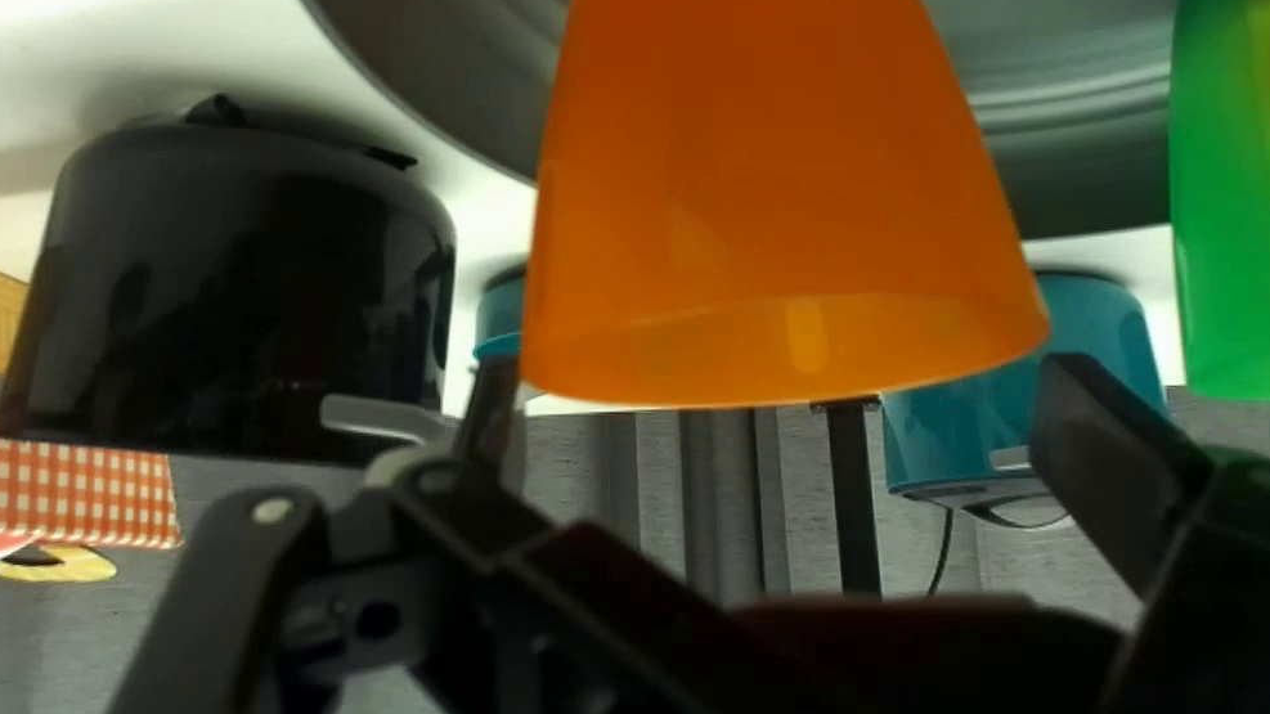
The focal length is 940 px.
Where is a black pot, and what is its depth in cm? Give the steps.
Pixel: (243, 286)
Endpoints: (213, 453), (243, 119)
Apparent size = sqrt((243 - 213)^2 + (453 - 119)^2) = 335 px
Physical size: about 8.1 cm
Depth = focal length * physical size / apparent size = 940 * 8.1 / 335 = 22.7 cm
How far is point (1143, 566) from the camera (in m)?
0.130
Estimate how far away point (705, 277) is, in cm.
11.4
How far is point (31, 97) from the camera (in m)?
0.238
